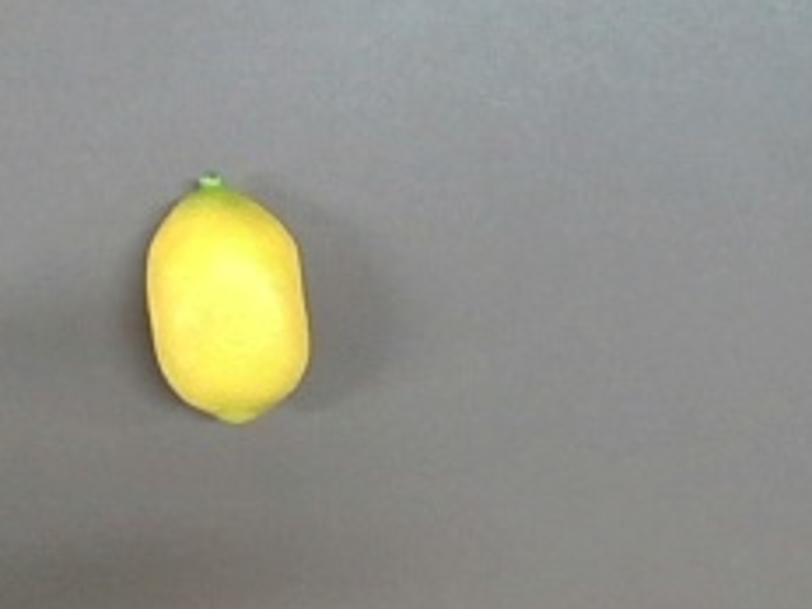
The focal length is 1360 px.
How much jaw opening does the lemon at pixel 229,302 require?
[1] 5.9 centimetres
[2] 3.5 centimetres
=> 1
